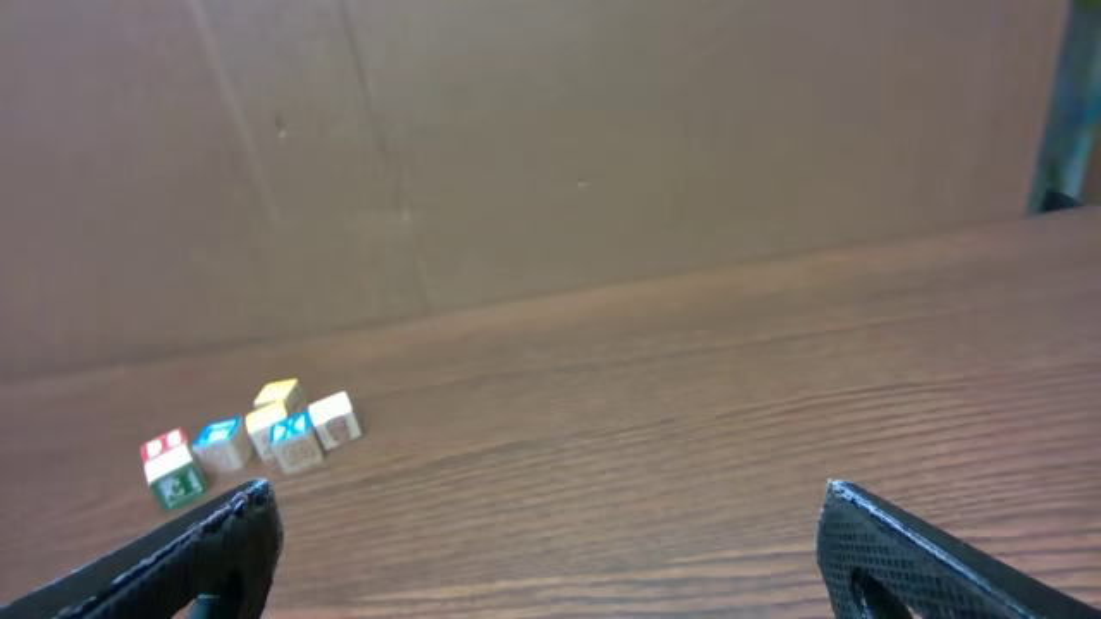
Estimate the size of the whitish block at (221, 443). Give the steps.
Actual span ~ 3.8 cm
Edges: (215, 424), (230, 469)
Span in pixels = sqrt((230 - 215)**2 + (469 - 424)**2) = 47 px
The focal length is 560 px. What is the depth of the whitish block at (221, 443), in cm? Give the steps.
Depth = focal length * actual span / span in pixels = 560 * 3.8 / 47 = 45.3 cm
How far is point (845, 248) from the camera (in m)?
0.605
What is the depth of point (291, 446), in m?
0.417
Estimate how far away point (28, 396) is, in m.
0.652
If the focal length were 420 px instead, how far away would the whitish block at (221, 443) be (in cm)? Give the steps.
Depth = focal length * actual span / span in pixels = 420 * 3.8 / 47 = 34.0 cm
